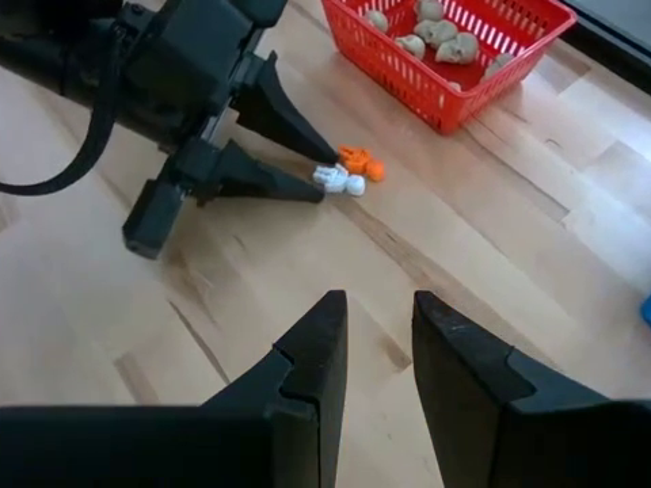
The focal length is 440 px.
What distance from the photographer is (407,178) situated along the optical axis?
301 millimetres

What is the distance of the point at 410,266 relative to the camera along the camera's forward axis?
0.892 ft

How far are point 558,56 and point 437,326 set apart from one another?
1.138ft

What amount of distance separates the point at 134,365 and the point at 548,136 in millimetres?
309

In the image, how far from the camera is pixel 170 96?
0.747ft

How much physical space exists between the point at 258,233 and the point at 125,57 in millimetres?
122

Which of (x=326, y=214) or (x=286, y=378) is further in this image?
(x=326, y=214)

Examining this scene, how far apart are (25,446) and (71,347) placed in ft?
0.868

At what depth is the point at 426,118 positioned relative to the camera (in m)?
0.313

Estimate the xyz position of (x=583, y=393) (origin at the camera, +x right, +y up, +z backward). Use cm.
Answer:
(3.7, -2.1, -6.1)

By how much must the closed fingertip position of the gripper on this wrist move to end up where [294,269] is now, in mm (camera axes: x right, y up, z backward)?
(-34, 3, -168)

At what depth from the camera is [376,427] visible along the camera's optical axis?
233 mm

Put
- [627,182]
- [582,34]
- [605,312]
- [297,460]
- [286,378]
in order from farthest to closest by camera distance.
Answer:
[582,34]
[627,182]
[605,312]
[286,378]
[297,460]

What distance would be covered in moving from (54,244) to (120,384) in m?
0.109

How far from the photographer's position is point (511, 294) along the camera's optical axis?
0.259m

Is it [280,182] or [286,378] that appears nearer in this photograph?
[286,378]

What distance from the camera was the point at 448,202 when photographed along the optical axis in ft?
0.952

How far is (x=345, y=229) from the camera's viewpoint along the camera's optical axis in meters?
0.286

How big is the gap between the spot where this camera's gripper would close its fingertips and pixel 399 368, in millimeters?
148

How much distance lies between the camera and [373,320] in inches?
10.18

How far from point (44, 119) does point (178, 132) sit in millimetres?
172

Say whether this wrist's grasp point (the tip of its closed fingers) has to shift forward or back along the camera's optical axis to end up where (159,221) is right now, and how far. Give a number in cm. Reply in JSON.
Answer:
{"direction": "forward", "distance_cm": 11.8}

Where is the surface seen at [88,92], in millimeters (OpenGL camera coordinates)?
(-124, 79, -237)

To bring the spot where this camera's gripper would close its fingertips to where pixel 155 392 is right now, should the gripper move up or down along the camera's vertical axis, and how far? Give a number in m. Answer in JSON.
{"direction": "down", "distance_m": 0.064}

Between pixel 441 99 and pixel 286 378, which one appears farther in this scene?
pixel 441 99

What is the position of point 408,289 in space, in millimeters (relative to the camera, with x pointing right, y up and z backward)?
(51, -27, -266)

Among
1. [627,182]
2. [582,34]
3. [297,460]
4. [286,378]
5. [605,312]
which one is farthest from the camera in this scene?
[582,34]
